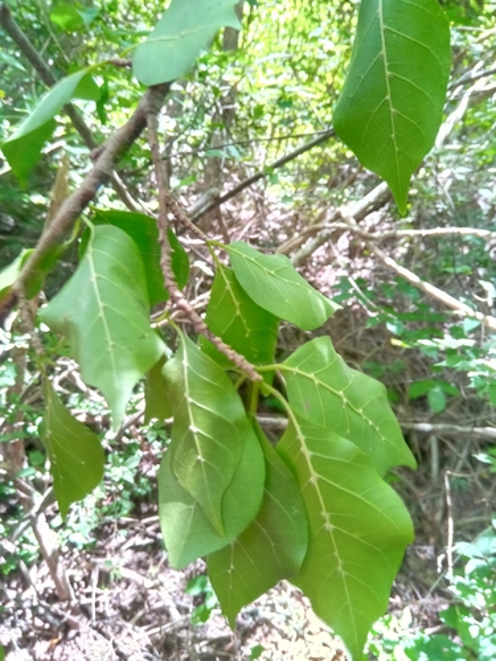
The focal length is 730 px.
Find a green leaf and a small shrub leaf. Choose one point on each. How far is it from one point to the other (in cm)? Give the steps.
Green leaf: at (109, 317), depth ≈ 36.9 cm
Small shrub leaf: at (204, 427), depth ≈ 40.6 cm
Gap in the image plane ≈ 7.6 cm
Depth gap = 40.6 - 36.9 = 3.7 cm
Straight-line distance = √(gap in the image plane² + depth gap²) = √(7.6² + 3.7²) = 8.5 cm
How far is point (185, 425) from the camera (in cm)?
41.1
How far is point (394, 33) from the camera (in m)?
0.372
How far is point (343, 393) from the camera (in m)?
0.446
